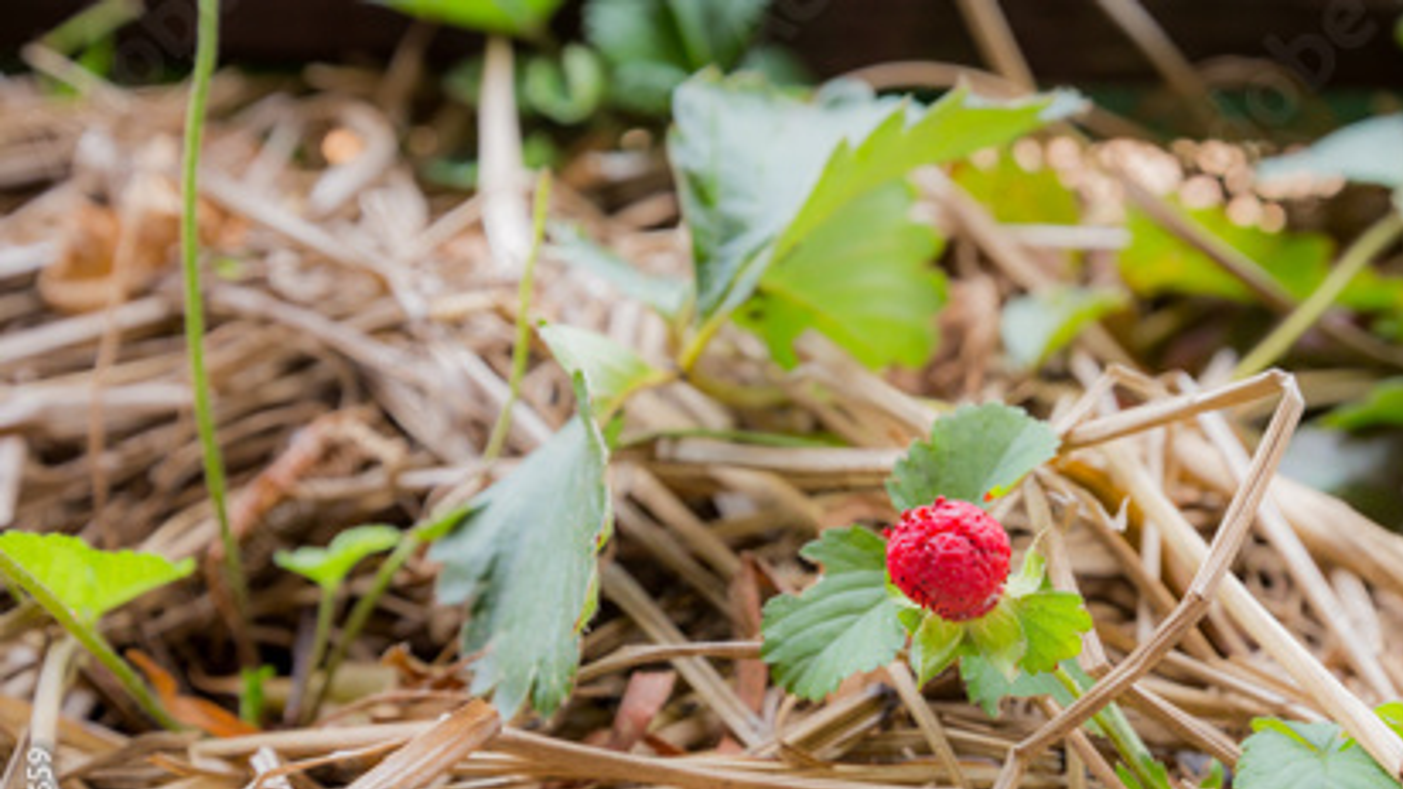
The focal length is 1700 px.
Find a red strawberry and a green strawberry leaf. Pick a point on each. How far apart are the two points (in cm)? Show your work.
Red strawberry: pixel (950, 558), depth ≈ 14.4 cm
Green strawberry leaf: pixel (807, 165), depth ≈ 20.6 cm
Offset across the image ≈ 5.0 cm
Depth offset = 20.6 − 14.4 = 6.2 cm
Total distance = √(offset across the image² + depth offset²) = √(5.0² + 6.2²) = 8.0 cm
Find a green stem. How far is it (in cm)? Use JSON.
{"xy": [523, 319], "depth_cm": 19.2}
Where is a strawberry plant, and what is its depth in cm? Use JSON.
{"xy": [947, 589], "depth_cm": 14.5}
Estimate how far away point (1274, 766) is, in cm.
15.2
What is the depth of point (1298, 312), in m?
0.249
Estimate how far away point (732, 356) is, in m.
0.229
